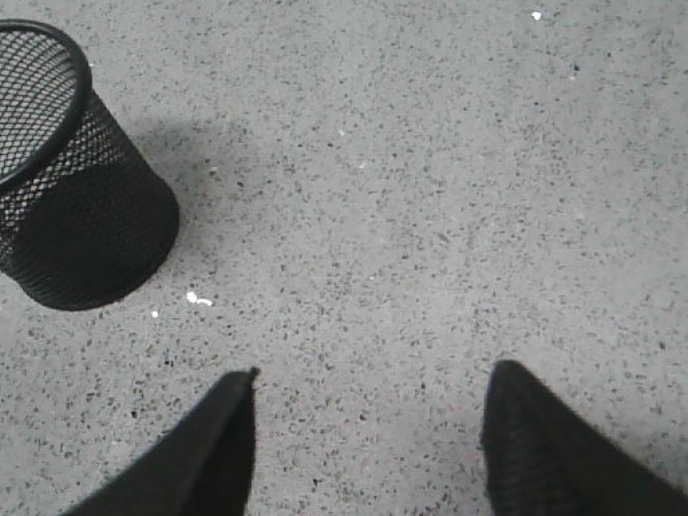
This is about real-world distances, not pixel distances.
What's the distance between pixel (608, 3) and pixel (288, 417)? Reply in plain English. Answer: Close to 0.27m.
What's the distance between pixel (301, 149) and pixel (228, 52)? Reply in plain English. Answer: Close to 0.09m.
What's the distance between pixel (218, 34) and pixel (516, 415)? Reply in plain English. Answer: Close to 0.34m.
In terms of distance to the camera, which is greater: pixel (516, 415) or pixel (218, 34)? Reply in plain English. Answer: I think pixel (218, 34).
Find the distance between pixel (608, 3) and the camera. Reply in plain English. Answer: It's 0.35m away.
